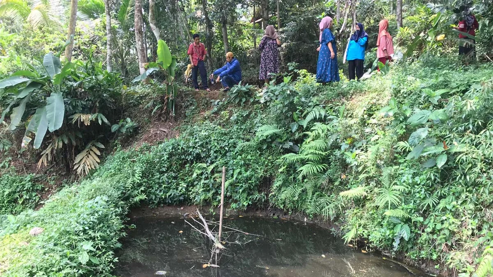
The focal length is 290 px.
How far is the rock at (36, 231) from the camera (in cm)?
432.8
